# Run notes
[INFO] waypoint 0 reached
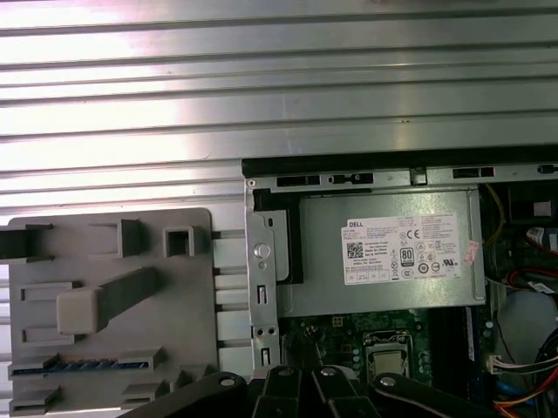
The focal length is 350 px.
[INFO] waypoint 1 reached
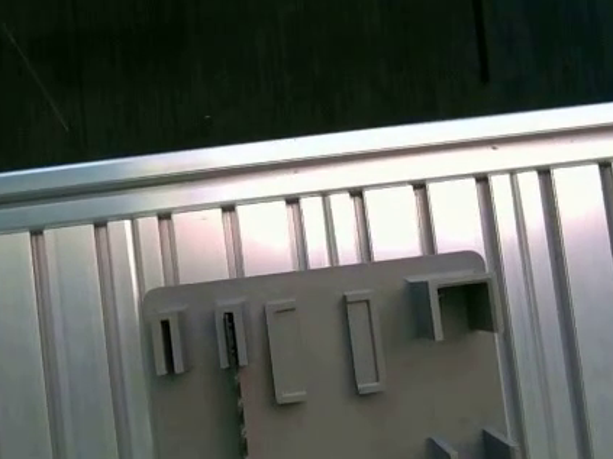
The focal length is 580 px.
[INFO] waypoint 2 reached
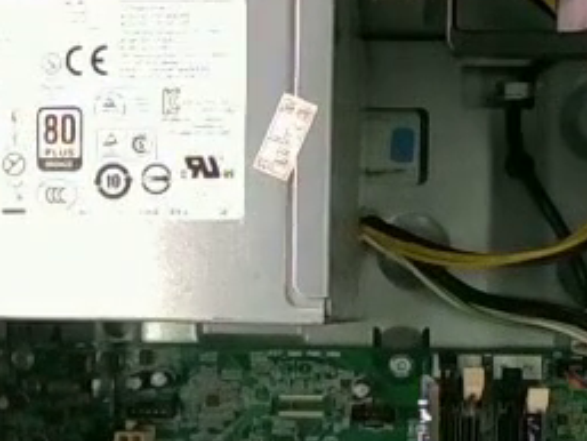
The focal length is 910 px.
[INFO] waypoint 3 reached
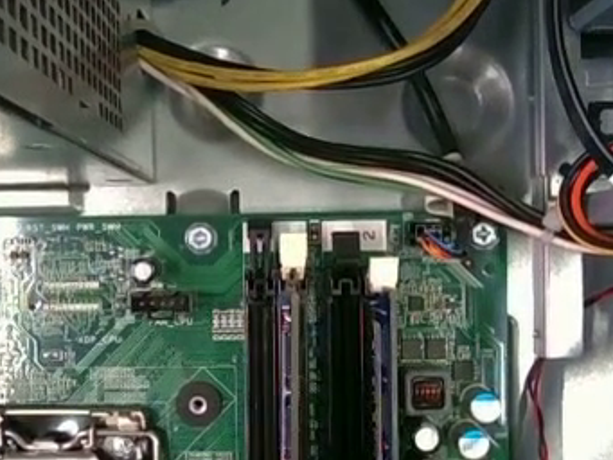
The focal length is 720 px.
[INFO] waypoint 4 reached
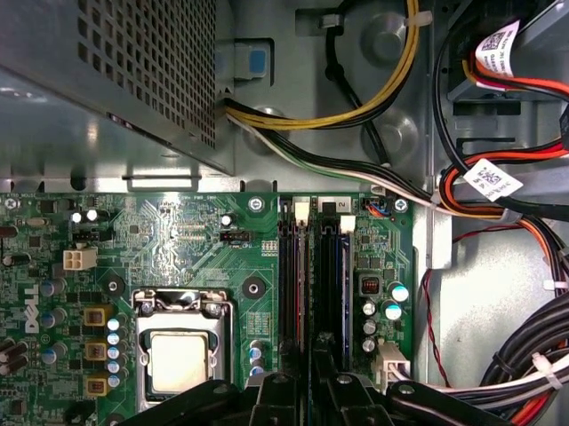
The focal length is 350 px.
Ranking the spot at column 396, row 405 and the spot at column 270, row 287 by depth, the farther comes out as the spot at column 270, row 287.
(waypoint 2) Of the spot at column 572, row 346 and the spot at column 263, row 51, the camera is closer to the spot at column 263, row 51.
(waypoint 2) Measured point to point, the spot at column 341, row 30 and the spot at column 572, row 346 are 158 mm apart.
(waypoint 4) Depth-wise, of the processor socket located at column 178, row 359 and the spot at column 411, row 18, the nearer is the spot at column 411, row 18.
